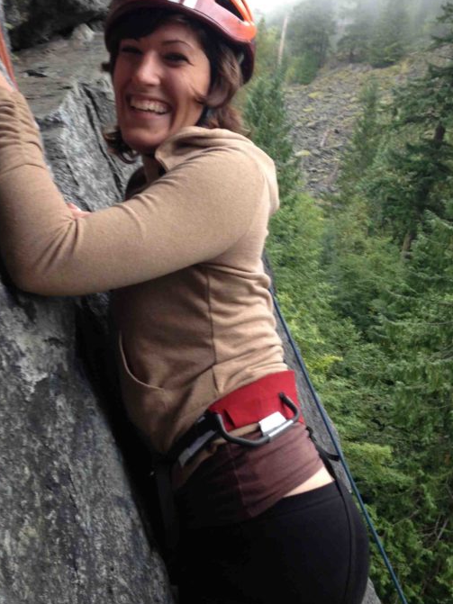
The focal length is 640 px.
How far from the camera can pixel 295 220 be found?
22.6m

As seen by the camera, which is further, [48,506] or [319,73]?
[319,73]

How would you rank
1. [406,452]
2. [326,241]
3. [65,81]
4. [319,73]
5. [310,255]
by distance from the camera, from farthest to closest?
1. [319,73]
2. [326,241]
3. [310,255]
4. [406,452]
5. [65,81]

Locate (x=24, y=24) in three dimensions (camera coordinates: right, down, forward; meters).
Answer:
(-1.41, -1.94, 4.38)

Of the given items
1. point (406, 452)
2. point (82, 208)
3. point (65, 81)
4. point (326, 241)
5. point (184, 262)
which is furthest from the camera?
point (326, 241)

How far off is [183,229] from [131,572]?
4.09ft

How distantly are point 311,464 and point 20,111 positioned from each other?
1522mm

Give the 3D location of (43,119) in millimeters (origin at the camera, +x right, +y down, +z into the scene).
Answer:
(-891, -891, 3052)

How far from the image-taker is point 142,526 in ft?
7.80

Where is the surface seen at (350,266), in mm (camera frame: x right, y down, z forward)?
(4801, -1365, 25207)

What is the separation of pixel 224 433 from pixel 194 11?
4.68 ft

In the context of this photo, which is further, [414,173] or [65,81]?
[414,173]

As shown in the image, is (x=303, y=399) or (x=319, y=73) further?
(x=319, y=73)

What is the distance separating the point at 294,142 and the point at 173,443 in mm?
60129

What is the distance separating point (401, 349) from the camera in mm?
14574

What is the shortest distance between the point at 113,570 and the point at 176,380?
70 centimetres

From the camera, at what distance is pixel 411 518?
543 inches

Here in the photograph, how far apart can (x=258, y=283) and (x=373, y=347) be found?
16580 millimetres

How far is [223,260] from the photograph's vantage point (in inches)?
78.8

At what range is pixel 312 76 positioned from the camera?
76.6 metres

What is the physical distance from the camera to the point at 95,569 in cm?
207

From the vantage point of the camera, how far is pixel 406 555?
13.7 meters

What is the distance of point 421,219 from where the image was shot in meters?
21.9
